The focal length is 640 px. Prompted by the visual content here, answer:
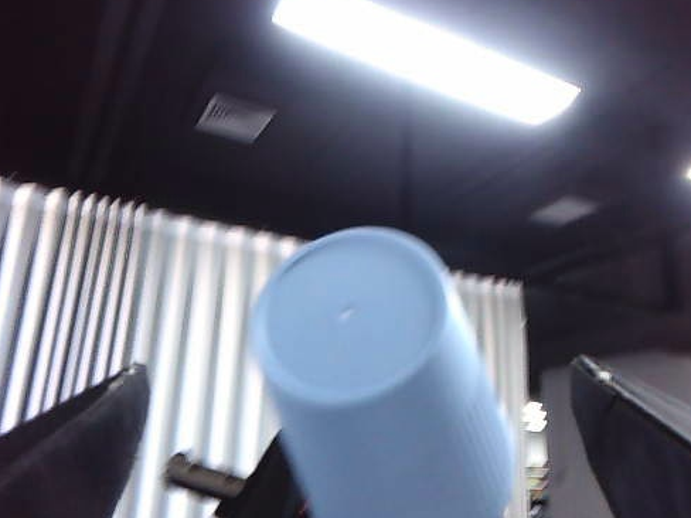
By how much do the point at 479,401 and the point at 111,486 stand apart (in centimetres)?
9.2

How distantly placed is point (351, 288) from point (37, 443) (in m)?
0.092

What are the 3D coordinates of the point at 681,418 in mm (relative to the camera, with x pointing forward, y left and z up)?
(102, -53, -25)

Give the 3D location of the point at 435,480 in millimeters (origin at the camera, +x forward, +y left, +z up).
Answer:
(162, -23, -56)

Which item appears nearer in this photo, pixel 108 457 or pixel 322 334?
pixel 108 457

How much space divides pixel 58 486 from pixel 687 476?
94 millimetres

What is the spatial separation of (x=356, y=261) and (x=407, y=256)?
0.050 ft

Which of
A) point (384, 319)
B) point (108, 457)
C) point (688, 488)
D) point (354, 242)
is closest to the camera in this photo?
point (688, 488)

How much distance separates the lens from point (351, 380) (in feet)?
0.505

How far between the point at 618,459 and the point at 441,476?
5.8 centimetres

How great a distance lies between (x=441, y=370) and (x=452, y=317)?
0.013 meters

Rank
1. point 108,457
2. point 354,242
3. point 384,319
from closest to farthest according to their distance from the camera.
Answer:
point 108,457
point 384,319
point 354,242

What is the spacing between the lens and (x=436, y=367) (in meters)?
0.154

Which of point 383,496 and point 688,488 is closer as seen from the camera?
point 688,488

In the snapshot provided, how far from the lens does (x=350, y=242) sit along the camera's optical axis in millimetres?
184

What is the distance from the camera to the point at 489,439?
171 mm

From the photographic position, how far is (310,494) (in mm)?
178

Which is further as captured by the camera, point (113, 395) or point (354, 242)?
point (354, 242)

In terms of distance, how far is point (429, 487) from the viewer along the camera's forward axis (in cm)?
16.2

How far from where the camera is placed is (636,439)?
0.106 meters

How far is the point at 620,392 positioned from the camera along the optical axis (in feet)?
0.368

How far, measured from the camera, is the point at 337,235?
18.5cm

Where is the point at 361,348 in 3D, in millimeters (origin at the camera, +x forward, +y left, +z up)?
(159, -4, -22)
